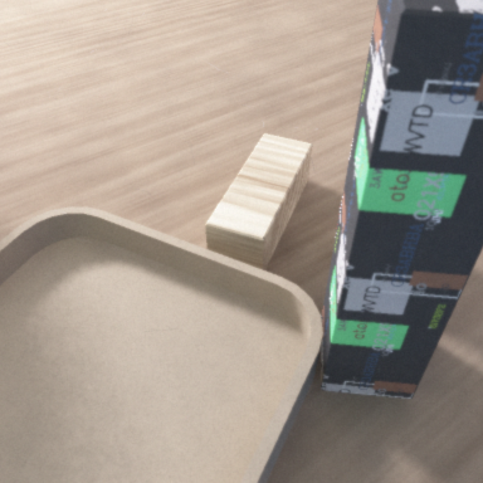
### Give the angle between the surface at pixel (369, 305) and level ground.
~90 deg

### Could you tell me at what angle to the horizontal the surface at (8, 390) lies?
~0 deg

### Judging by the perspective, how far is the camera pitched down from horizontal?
~45 deg

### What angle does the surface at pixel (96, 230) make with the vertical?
~0 deg

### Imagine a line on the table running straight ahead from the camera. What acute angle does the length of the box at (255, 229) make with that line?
~21 deg

